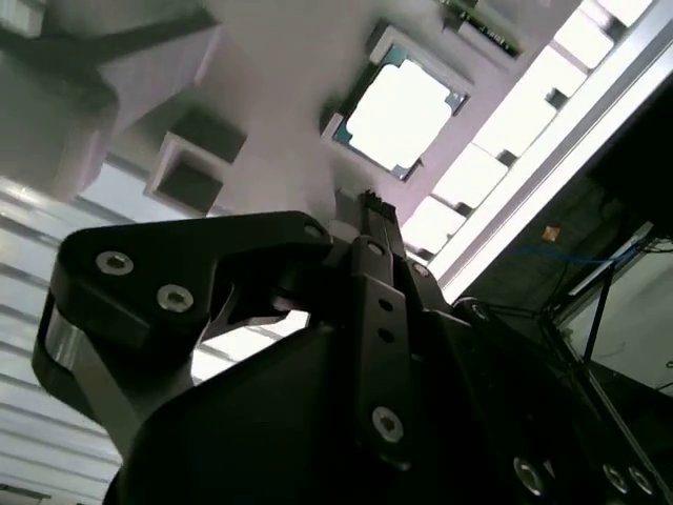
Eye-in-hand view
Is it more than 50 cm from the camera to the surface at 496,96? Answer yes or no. No.
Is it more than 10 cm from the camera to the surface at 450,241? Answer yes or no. Yes.
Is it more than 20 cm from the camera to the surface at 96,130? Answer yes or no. No.
